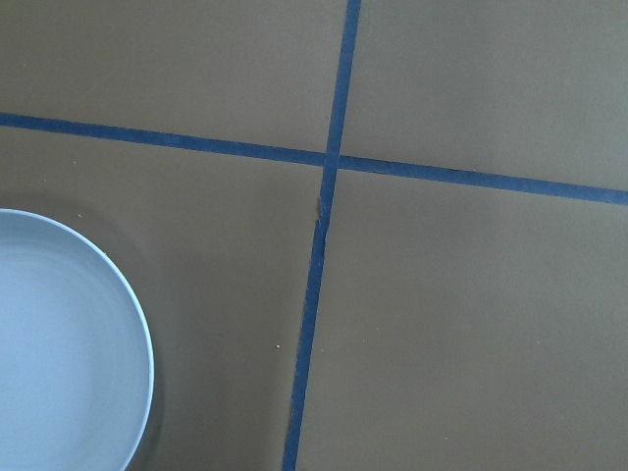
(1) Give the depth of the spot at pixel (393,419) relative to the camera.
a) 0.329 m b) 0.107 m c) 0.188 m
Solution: a)
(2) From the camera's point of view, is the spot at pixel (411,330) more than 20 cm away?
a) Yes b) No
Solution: a)
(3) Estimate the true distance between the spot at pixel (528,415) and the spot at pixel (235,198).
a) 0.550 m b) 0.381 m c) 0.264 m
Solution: c)
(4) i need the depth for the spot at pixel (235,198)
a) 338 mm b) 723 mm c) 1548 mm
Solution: a)
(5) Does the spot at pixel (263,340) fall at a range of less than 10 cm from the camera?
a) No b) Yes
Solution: a)
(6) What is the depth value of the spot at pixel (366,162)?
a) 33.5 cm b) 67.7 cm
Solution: a)
